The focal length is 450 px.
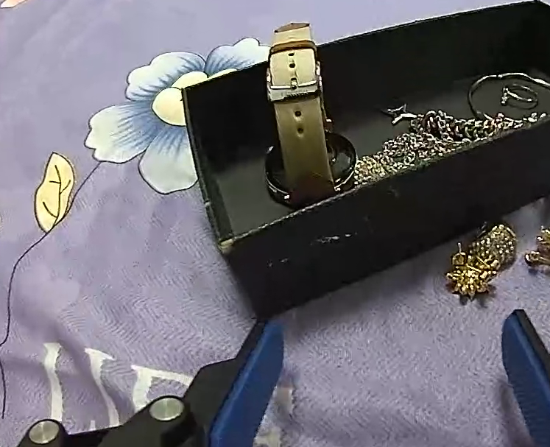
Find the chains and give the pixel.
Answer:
(432, 141)

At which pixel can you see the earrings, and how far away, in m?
[487, 255], 0.145 m

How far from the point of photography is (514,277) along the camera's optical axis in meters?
0.14

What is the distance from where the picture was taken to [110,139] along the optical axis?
0.791ft

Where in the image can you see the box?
[469,178]

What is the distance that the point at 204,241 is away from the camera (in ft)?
0.59

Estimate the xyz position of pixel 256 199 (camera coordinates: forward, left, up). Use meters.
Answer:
(0.191, 0.008, 0.010)

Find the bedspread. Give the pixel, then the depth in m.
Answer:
(86, 296), 0.163 m

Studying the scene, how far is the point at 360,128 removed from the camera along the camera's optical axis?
0.21 metres

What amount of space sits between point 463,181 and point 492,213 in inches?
1.11

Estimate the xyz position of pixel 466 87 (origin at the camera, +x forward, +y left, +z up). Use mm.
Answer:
(213, -98, 72)

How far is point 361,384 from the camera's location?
0.430ft

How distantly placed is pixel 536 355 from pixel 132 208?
0.17 meters

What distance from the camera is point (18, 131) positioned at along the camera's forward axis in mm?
263

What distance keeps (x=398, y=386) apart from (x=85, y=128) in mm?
223

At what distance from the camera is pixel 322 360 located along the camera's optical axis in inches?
5.47

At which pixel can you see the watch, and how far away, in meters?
(297, 119), 0.155 meters

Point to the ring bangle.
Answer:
(517,93)

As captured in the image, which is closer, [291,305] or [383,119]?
[291,305]

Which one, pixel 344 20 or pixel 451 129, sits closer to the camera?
pixel 451 129

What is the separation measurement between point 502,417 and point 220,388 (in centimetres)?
8.4

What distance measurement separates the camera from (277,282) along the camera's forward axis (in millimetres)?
140

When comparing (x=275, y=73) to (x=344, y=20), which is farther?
(x=344, y=20)
